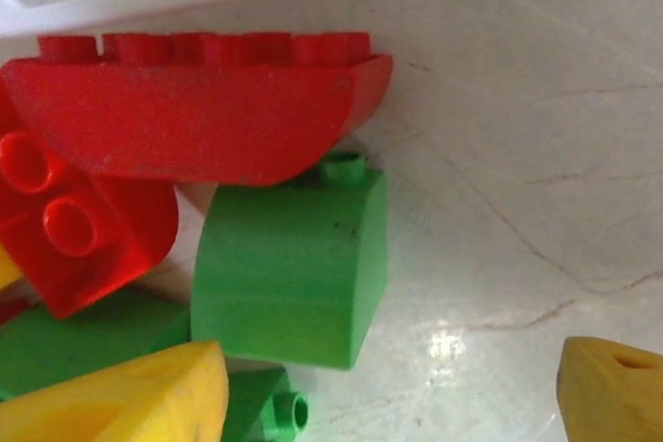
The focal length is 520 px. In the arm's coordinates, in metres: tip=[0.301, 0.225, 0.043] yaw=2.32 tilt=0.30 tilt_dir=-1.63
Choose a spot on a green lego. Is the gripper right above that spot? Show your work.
Green lego: at (289, 281)
Spot straight below the gripper: (416, 292)
Error right in the image ≈ -0.019 m
Error up in the image ≈ 0.015 m
Image right, in the arm's axes = (cos(yaw), sin(yaw)) = (cos(2.32), sin(2.32)) = (-0.681, 0.732)
Image up, in the arm's axes = (-sin(yaw), cos(yaw)) = (-0.732, -0.681)
Move = error right × image right + error up × image up = -0.019 × (-0.681, 0.732) + 0.015 × (-0.732, -0.681) = (0.002, -0.024) m
Goal = tip + move = (0.301, 0.225) + (0.002, -0.024) = (0.303, 0.201) m
Length of the move = √(0.002² + (-0.024)²) = 0.024 m
Lined up (within 0.02 m)? 0.024 ≥ 0.02, so no
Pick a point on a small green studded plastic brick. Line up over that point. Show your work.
Small green studded plastic brick: at (35, 352)
Spot straight below the gripper: (416, 292)
Error right in the image ≈ -0.074 m
Error up in the image ≈ -0.005 m
Image right, in the arm's axes = (cos(yaw), sin(yaw)) = (cos(2.32), sin(2.32)) = (-0.681, 0.732)
Image up, in the arm's axes = (-sin(yaw), cos(yaw)) = (-0.732, -0.681)
Move = error right × image right + error up × image up = -0.074 × (-0.681, 0.732) + (-0.005) × (-0.732, -0.681) = (0.054, -0.051) m
Goal = tip + move = (0.301, 0.225) + (0.054, -0.051) = (0.355, 0.174) m
Length of the move = √(0.054² + (-0.051)²) = 0.074 m
Already lined up (within 0.02 m)? 0.074 ≥ 0.02, so no
